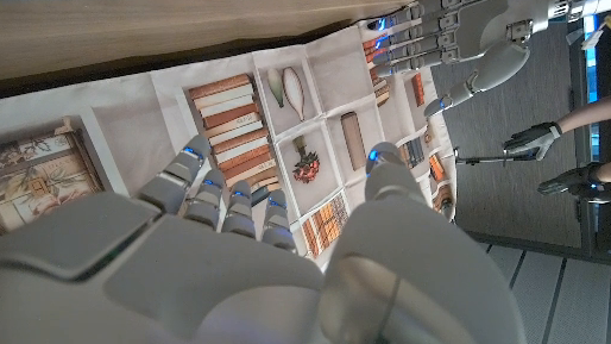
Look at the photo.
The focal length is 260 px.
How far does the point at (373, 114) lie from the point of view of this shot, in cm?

83.0

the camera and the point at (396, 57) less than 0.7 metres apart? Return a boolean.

true

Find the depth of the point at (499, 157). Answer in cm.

195.3

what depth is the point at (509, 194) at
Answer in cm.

209.1

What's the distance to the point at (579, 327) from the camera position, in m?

1.571

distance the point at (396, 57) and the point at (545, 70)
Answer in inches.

69.9

